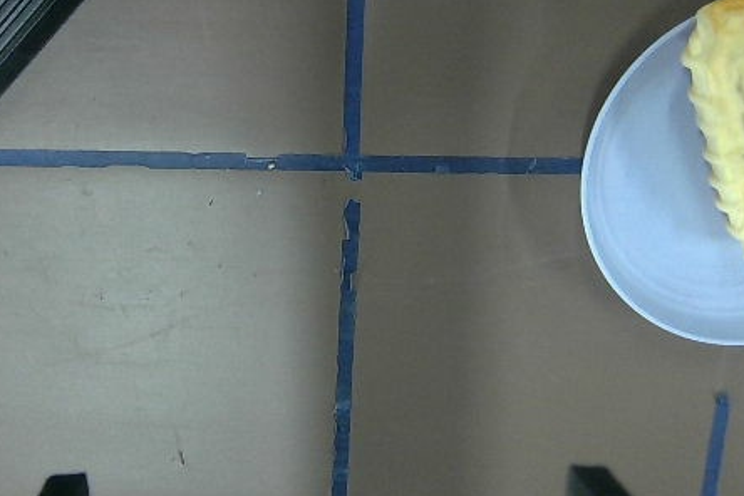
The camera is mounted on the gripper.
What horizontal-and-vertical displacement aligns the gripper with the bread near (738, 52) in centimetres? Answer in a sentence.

You point straight at the bread near (738, 52) after moving 22.6 cm to the right and 11.0 cm up.

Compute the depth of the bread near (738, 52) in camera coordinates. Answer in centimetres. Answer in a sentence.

In this image, the depth of the bread near (738, 52) is roughly 39.0 cm.

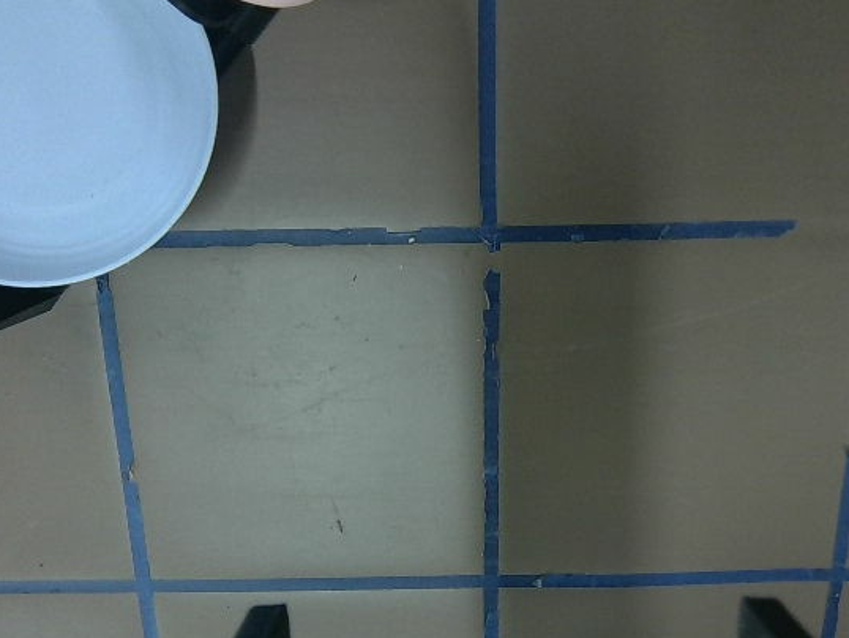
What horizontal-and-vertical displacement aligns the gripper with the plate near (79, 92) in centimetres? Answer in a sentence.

You point straight at the plate near (79, 92) after moving 22.4 cm to the left and 17.7 cm up.

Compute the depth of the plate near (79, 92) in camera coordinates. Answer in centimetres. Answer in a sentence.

In this image, the depth of the plate near (79, 92) is roughly 41.1 cm.

